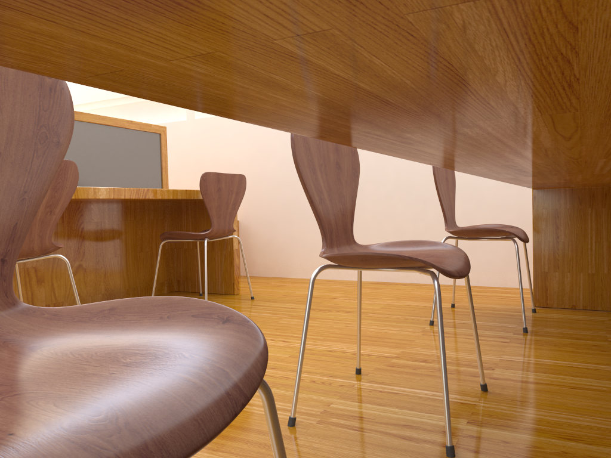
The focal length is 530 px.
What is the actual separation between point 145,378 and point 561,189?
241 cm

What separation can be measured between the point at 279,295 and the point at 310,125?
2.68 metres

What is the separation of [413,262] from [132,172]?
7.61 feet

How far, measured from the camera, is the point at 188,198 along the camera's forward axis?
2.72m

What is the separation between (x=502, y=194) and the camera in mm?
3091

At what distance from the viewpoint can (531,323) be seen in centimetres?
217

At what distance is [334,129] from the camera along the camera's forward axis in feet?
1.35

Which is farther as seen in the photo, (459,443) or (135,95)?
(459,443)

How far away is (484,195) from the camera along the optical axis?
314 cm

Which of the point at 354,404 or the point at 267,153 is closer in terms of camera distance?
the point at 354,404

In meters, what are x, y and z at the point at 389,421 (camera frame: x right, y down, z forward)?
(0.19, 0.44, 1.22)

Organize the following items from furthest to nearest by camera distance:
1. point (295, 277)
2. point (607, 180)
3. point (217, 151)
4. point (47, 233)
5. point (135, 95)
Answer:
point (217, 151), point (295, 277), point (47, 233), point (607, 180), point (135, 95)

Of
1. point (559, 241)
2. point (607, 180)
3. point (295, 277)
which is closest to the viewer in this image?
point (607, 180)

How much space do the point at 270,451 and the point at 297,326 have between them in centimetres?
114

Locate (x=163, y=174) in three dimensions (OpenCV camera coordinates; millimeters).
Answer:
(-871, -336, 3252)

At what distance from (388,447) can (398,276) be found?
2.36 meters

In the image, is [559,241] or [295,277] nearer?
[559,241]

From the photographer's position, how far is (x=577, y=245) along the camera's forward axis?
94.7 inches

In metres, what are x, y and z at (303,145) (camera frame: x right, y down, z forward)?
(0.00, -0.20, 1.24)

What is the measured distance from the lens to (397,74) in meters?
0.24

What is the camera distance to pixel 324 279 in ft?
11.9

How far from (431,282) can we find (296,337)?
1525 millimetres

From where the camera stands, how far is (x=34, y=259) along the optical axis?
181 centimetres
